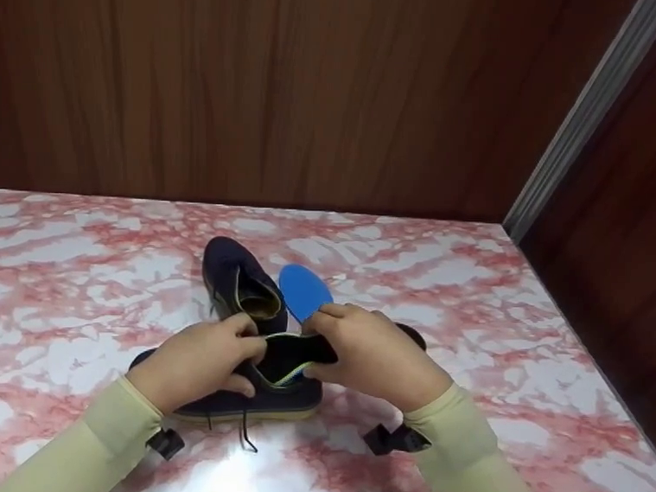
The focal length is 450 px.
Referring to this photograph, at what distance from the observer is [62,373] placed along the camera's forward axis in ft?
1.845

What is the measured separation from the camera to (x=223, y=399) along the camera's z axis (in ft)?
1.833

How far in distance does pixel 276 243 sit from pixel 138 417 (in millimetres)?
493

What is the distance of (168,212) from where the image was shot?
2.866 feet

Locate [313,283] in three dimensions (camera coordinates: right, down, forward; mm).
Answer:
(-27, 66, 794)

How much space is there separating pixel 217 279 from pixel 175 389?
265 millimetres

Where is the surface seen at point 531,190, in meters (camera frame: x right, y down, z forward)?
(0.400, -0.107, 1.030)

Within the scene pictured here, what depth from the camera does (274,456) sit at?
1.811 feet

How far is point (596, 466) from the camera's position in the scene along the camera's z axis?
0.658m

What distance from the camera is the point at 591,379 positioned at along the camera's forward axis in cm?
77.7

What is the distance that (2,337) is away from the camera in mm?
576

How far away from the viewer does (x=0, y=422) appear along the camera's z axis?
488mm

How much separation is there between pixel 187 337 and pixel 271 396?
5.77 inches

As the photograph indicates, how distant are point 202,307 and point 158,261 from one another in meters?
0.129

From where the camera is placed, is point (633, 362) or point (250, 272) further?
point (633, 362)

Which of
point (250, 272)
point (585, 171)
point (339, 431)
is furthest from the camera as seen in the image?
point (585, 171)

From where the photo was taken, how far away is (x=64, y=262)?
2.330ft

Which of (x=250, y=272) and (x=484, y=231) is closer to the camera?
(x=250, y=272)

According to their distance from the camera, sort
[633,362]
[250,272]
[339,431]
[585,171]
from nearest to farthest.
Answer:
[339,431], [250,272], [633,362], [585,171]

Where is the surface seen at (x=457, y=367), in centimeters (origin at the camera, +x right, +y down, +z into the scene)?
(19.2, 18.6, 74.0)

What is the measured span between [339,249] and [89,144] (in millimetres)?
513

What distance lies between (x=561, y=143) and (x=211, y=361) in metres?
0.799
